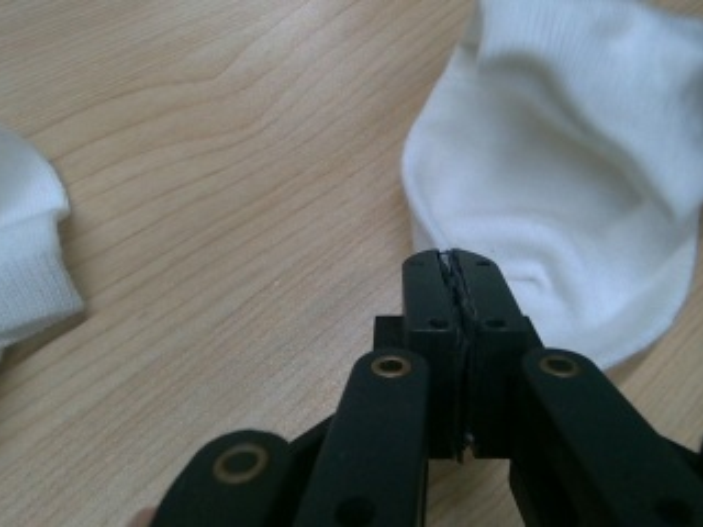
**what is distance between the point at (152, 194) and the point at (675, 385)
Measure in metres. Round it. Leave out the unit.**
0.14

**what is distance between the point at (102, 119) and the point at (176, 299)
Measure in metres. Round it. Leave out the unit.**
0.07

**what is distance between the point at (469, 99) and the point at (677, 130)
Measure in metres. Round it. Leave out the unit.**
0.05

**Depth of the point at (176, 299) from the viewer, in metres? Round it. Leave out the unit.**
0.12

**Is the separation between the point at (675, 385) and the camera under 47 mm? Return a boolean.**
False

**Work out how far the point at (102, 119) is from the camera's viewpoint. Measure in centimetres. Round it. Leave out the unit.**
15

